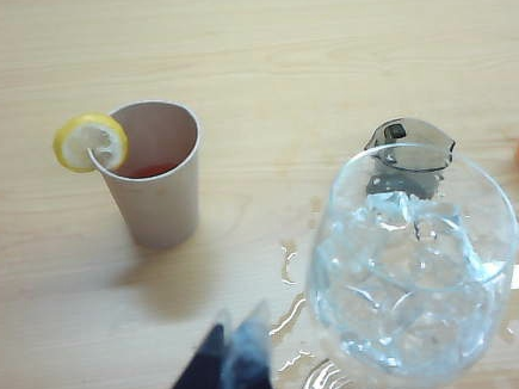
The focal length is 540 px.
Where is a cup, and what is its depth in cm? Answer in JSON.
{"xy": [154, 187], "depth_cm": 34.3}
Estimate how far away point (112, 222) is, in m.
0.422
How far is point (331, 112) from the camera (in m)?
0.518
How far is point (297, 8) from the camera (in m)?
0.649
